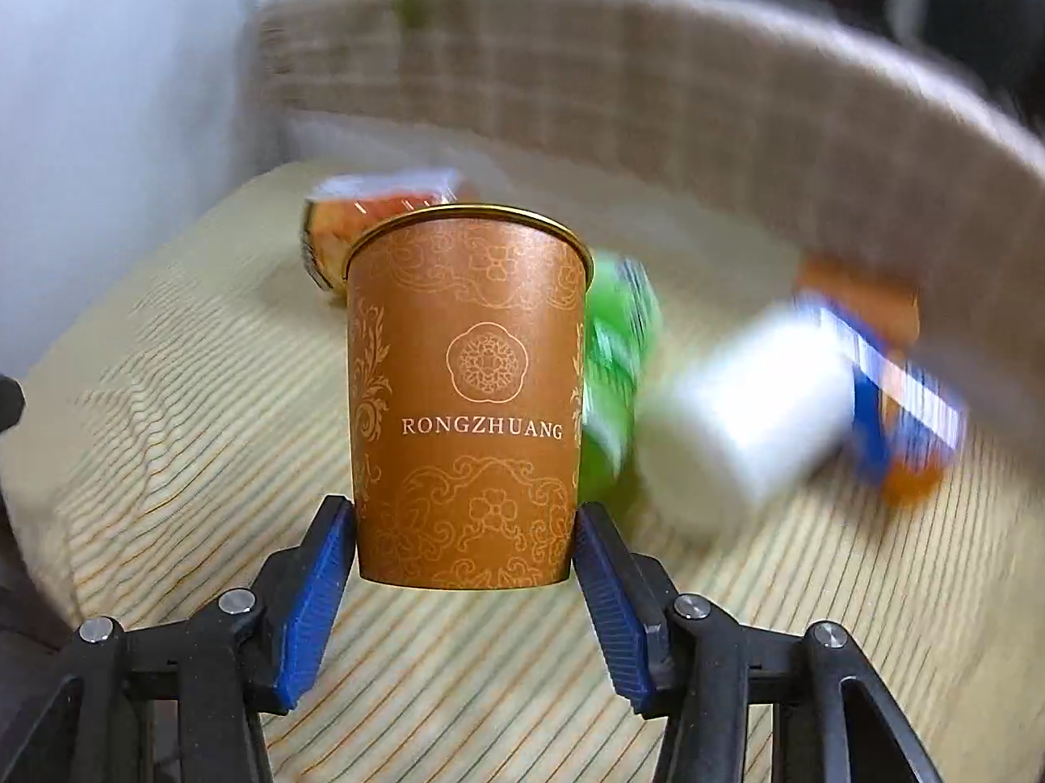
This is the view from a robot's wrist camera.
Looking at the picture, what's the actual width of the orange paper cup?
roughly 5 cm
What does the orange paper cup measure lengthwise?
roughly 8 cm
